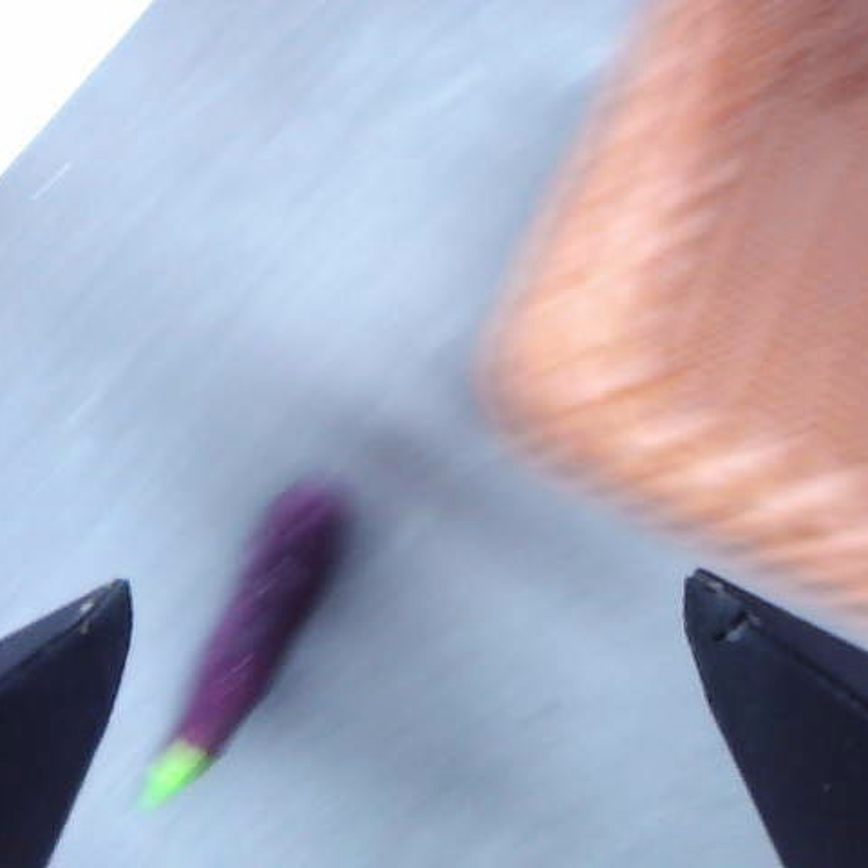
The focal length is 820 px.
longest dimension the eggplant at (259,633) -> roughly 0.156 metres
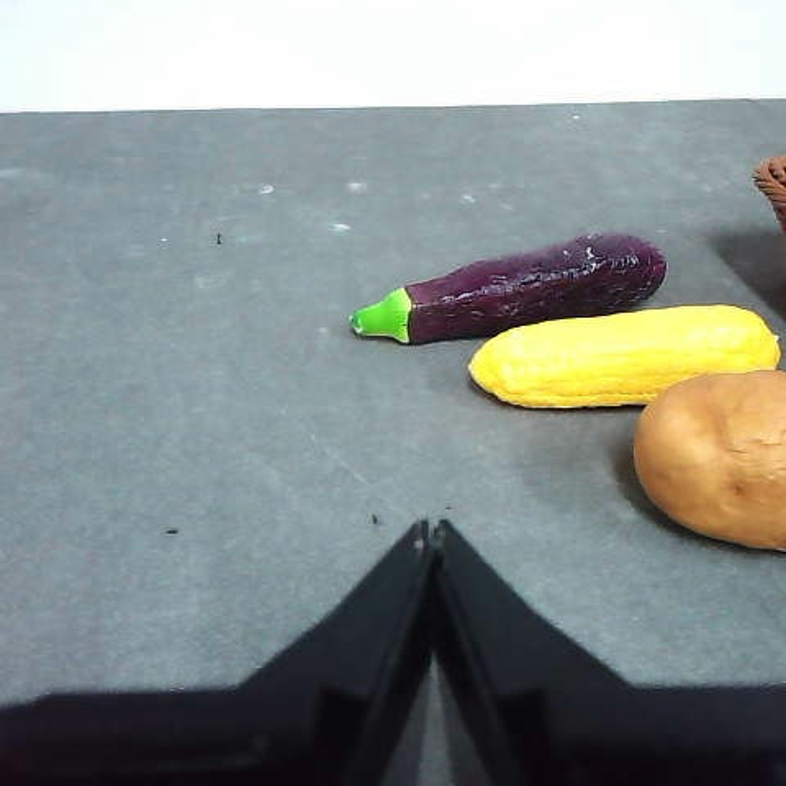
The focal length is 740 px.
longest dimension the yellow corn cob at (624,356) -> roughly 0.135 metres
